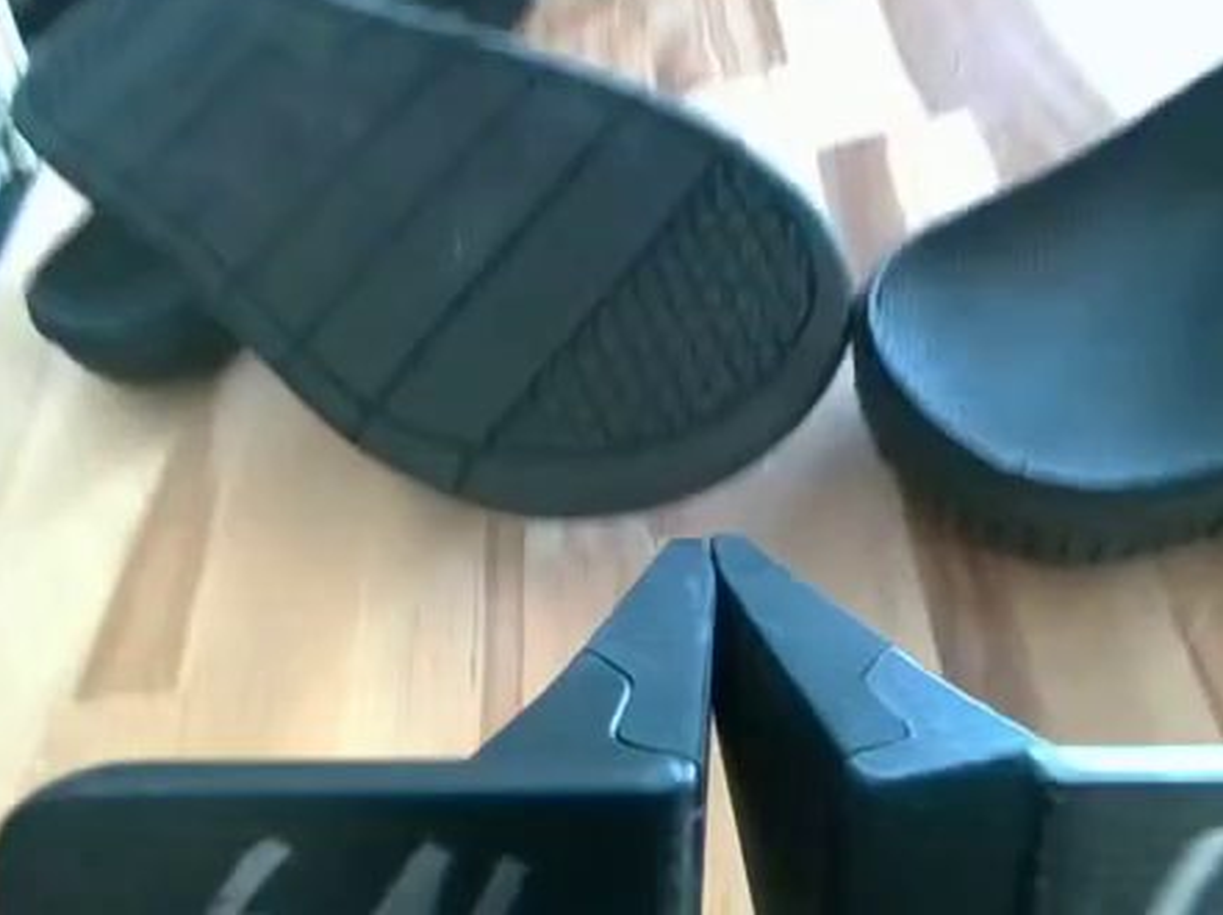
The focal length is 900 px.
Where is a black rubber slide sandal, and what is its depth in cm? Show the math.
Position in the image: (517, 267)
Opposite edges: (333, 425), (515, 42)
Span in pixels = √((515 - 333)² + (425 - 42)²) = 424 px
Physical span ≈ 9.6 cm
Depth = focal length · physical span / span in pixels = 900 · 9.6 / 424 = 20.4 cm
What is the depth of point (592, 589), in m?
0.207
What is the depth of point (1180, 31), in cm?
24.5
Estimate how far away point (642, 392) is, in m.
0.181
